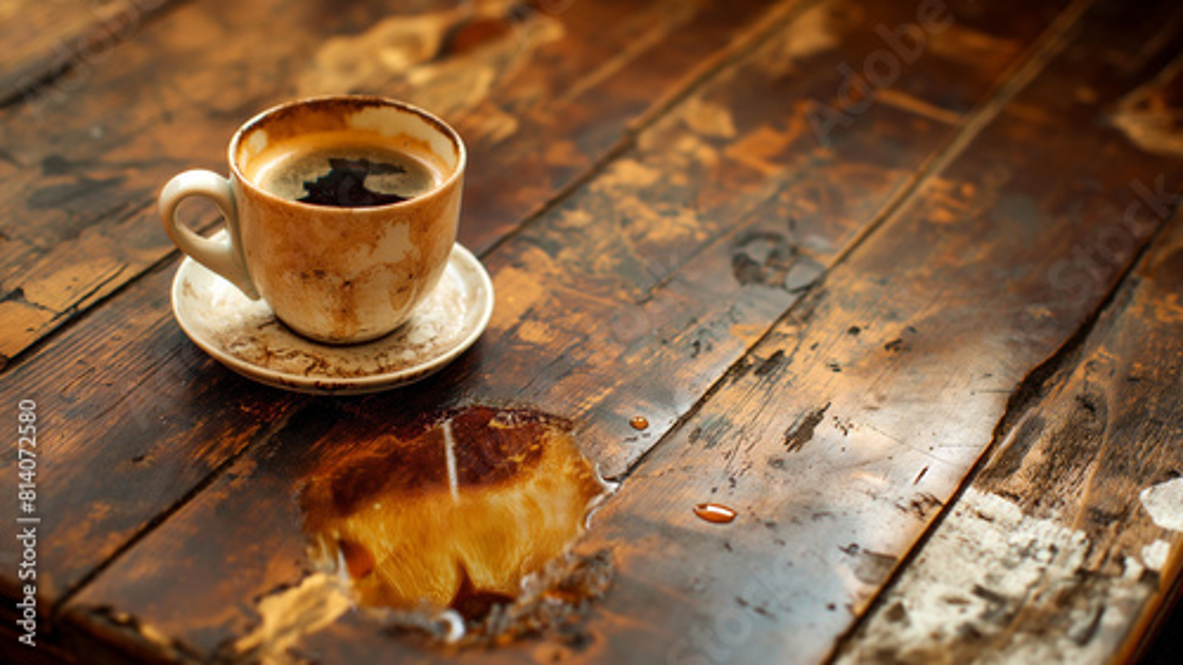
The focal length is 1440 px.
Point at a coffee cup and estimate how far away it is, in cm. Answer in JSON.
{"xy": [332, 214], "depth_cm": 56.8}
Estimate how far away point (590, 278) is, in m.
0.695
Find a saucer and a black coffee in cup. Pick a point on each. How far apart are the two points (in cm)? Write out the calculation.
Saucer: at (334, 363), depth ≈ 61.1 cm
Black coffee in cup: at (341, 173), depth ≈ 62.3 cm
Gap in the image plane ≈ 8.1 cm
Depth gap = 62.3 - 61.1 = 1.2 cm
Straight-line distance = √(gap in the image plane² + depth gap²) = √(8.1² + 1.2²) = 8.2 cm
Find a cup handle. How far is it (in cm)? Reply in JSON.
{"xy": [199, 244], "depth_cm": 60.7}
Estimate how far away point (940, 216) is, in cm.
75.4
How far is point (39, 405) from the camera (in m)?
0.597
